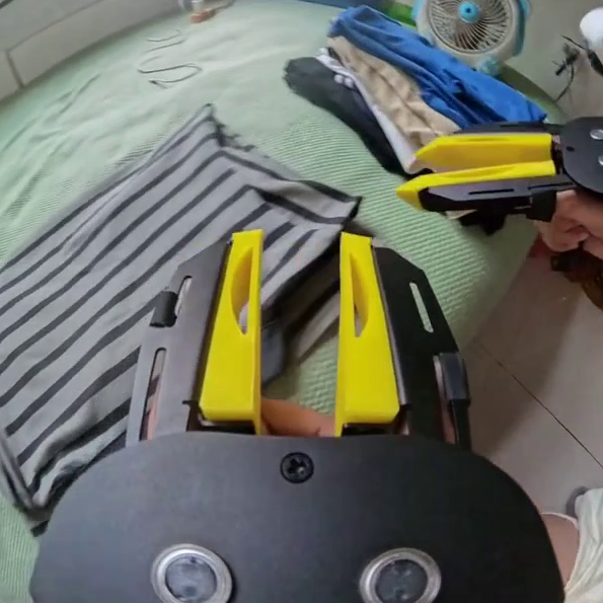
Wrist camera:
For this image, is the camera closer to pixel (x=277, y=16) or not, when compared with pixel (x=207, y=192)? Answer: No
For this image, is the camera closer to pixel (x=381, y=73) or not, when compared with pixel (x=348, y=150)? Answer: Yes
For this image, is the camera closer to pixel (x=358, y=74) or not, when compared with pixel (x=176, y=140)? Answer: Yes
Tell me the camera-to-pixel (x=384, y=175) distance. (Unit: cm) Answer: 45.7cm
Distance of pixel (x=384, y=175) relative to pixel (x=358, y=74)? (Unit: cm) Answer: 20.3cm
